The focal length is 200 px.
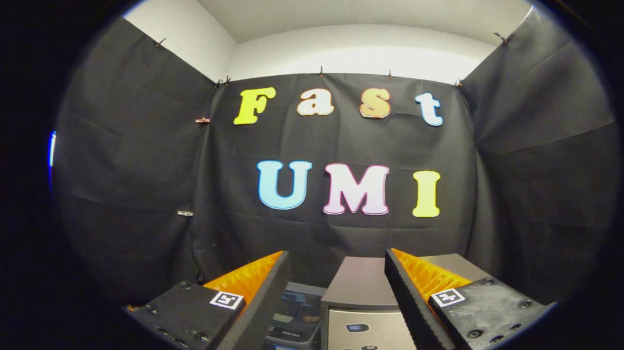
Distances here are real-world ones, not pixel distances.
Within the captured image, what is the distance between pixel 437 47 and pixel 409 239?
205.4cm

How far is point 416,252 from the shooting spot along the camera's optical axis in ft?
2.840

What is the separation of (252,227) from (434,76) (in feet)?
6.025

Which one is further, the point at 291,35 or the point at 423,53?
the point at 291,35

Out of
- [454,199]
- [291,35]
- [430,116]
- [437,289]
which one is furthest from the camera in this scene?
[291,35]

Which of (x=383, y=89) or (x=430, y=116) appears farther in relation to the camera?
(x=383, y=89)

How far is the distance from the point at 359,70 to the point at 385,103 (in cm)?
46.2

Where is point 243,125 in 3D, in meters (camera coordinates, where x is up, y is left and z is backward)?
(0.370, 0.458, -1.204)

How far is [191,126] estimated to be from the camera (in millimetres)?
1136

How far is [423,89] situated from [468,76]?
1.443ft

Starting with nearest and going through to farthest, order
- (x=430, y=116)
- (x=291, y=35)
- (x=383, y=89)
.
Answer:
(x=430, y=116), (x=383, y=89), (x=291, y=35)

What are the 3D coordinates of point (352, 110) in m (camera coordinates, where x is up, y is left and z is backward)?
(0.455, -0.238, -1.129)

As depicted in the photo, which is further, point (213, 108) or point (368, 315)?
point (213, 108)

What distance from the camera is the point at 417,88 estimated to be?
3.656ft

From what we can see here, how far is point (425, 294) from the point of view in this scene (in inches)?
2.81

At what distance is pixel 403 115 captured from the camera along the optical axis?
3.533 feet

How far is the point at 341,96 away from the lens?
1164 mm

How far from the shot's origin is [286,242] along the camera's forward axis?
1001mm

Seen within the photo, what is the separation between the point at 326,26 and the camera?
5.165 feet

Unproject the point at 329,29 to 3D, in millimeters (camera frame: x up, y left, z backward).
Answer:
(1805, -111, -1548)

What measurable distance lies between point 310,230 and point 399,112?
0.971 m

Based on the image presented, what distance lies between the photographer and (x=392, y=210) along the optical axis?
3.152ft

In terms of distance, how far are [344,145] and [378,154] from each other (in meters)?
0.199
